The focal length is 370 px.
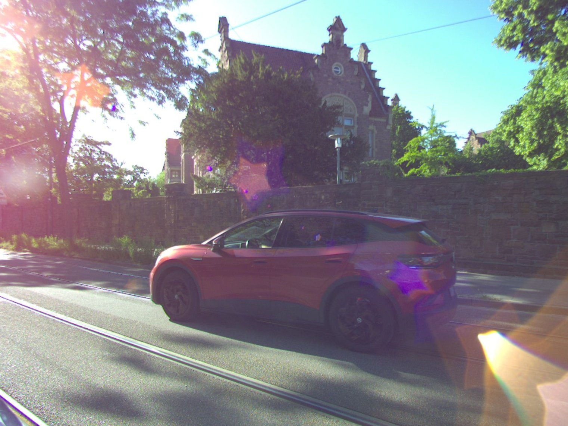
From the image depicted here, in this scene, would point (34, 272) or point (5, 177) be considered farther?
point (5, 177)

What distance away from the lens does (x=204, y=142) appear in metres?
19.7

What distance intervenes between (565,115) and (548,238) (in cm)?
855

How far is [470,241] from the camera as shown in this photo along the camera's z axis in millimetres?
3847

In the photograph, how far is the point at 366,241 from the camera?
13.7ft

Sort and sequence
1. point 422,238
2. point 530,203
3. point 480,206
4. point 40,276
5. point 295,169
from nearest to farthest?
point 422,238, point 530,203, point 480,206, point 40,276, point 295,169

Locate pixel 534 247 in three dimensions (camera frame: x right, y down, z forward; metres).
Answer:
(5.55, 0.75, 8.28)

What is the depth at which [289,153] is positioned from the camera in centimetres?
2038

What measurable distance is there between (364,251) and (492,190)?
239 inches

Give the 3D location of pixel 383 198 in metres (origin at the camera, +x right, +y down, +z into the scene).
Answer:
(2.74, -0.39, 10.24)

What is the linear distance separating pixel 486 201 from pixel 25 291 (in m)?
10.4

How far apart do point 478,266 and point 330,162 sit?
17.6 m

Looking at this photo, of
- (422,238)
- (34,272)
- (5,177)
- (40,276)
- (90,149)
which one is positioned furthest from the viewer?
(90,149)

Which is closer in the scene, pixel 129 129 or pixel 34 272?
pixel 34 272

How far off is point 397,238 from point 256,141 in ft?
48.0

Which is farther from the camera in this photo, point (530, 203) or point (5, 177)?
point (5, 177)

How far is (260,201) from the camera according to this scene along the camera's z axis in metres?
13.2

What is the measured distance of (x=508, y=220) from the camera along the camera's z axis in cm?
851

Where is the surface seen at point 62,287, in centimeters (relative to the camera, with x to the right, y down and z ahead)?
(-509, 166, 854)

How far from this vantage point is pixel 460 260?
12.2 feet

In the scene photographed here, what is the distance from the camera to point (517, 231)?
839 centimetres

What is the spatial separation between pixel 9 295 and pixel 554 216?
1136 centimetres

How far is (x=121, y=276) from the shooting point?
10.2 m
